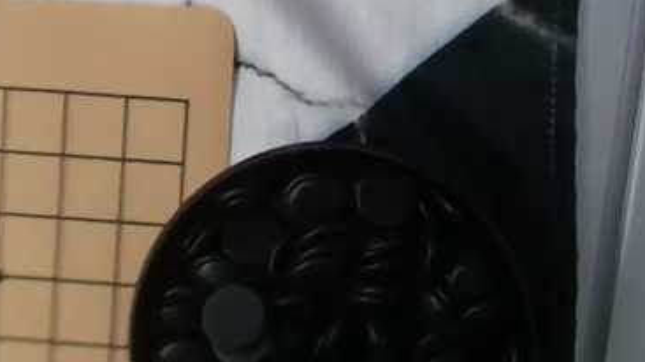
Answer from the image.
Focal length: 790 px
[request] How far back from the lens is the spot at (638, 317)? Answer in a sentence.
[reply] In this image, the depth of the spot at (638, 317) is roughly 0.301 m.
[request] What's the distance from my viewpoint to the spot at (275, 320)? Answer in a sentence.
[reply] The spot at (275, 320) lies at roughly 0.261 m from the camera.
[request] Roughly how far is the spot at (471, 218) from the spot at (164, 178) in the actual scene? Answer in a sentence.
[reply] The spot at (471, 218) and the spot at (164, 178) sit about 0.115 m from each other.
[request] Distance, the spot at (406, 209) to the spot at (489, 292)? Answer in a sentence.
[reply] Measured point to point, the spot at (406, 209) and the spot at (489, 292) are 0.037 m apart.
